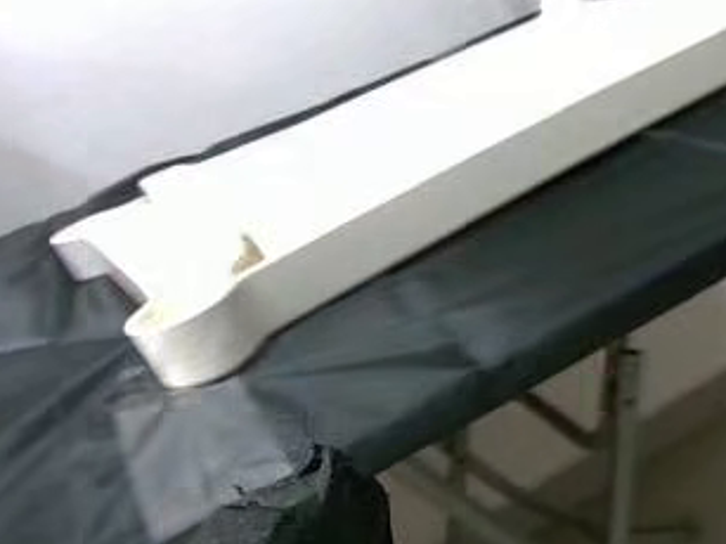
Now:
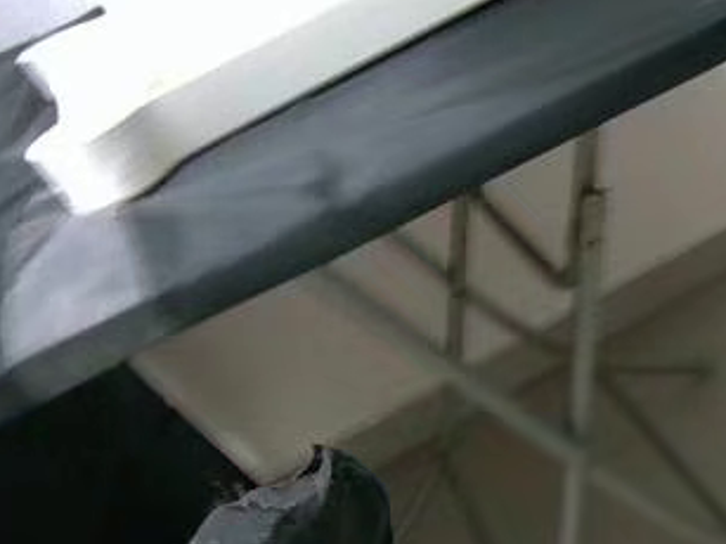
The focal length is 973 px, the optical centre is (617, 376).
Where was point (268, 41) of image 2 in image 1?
[358, 219]
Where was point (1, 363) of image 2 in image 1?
[148, 539]
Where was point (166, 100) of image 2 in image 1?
[259, 276]
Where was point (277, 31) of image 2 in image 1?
[366, 210]
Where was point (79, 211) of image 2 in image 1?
[178, 386]
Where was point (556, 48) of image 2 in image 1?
[651, 218]
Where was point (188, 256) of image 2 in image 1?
[329, 424]
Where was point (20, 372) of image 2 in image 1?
out of view
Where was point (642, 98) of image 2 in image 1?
out of view
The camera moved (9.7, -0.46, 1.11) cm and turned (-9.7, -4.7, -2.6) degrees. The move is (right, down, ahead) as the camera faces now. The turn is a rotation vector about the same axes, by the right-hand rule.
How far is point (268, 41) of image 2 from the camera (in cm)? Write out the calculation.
Match in image 1: (358, 219)
Lens distortion: small
Corrected for the turn = (358, 219) rotated by (9.7, 4.7, 2.6) degrees = (444, 38)
Shift in x = 444 - 268 = 176 px
Pixels from centre = 444 - 617 = -173 px
Depth = (focal length * move right - pixels from centre * move ahead) / shift = (973 * 9.7 - (-173) * 1.11) / 176 = (9438.1 - (-192.03)) / 176 = 9630.13 / 176 = 54.7 cm
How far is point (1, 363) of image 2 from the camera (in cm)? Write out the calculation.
Match in image 1: (148, 539)
Lens distortion: small
Corrected for the turn = (148, 539) rotated by (9.7, 4.7, 2.6) degrees = (245, 351)
Shift in x = 245 - 1 = 244 px
Pixels from centre = 245 - 617 = -372 px
Depth = (focal length * move right - pixels from centre * move ahead) / shift = (973 * 9.7 - (-372) * 1.11) / 244 = (9438.1 - (-412.92)) / 244 = 9851.02 / 244 = 40.4 cm
